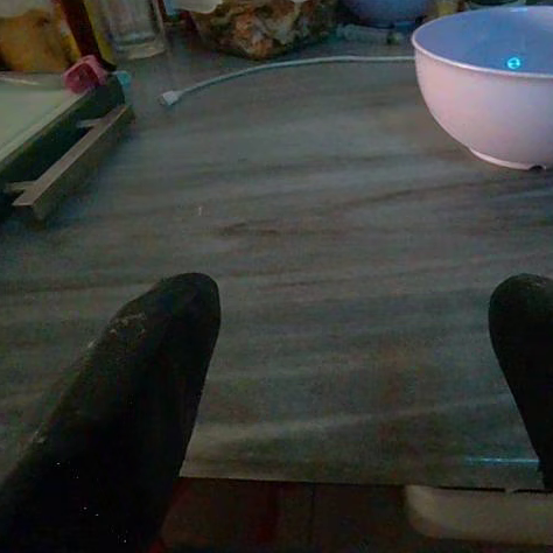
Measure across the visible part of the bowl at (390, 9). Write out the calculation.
Physical span ≈ 8.2 cm
Edges: (350, 9), (426, 9)
Apparent span = 426 - 350 = 76 px
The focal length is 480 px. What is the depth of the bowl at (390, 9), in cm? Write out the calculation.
Distance from the camera = focal length × physical span / apparent span = 480 × 8.2 / 76 = 51.8 cm
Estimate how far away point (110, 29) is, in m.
0.472
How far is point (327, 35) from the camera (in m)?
0.494
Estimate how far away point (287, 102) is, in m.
0.359
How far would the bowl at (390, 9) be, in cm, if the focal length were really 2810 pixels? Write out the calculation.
Distance from the camera = focal length × physical span / apparent span = 2810 × 8.2 / 76 = 303.2 cm
